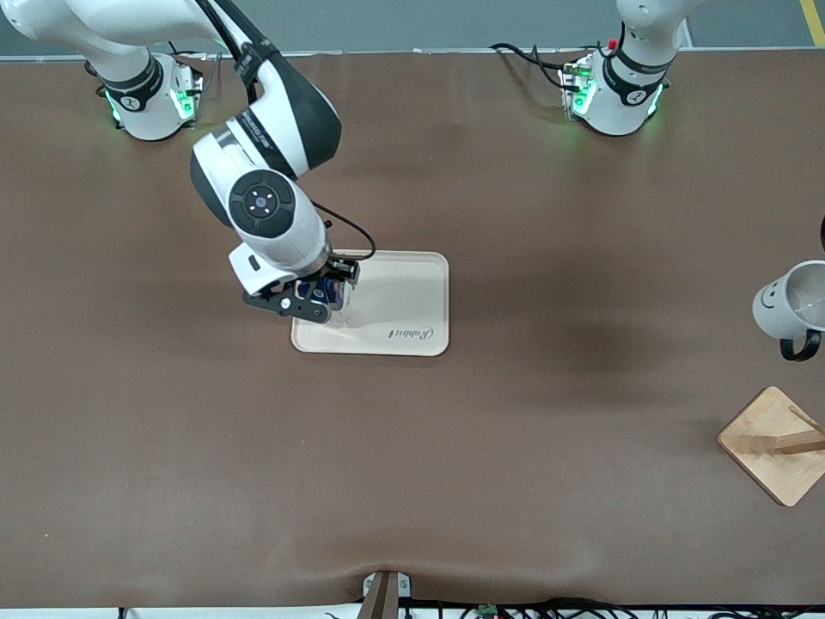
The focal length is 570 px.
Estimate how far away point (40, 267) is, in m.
1.177
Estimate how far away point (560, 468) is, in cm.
101.6
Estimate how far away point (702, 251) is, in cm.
116.0
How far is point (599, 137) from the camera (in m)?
1.270
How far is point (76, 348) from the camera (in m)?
1.119
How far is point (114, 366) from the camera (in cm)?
110.7
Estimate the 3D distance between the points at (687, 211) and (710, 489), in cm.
56.2
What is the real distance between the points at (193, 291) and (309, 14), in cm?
181.3
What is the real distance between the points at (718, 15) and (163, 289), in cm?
256.5
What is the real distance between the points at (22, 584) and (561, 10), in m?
2.673
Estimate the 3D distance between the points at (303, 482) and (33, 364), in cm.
58.1
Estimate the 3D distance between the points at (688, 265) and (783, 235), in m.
0.216
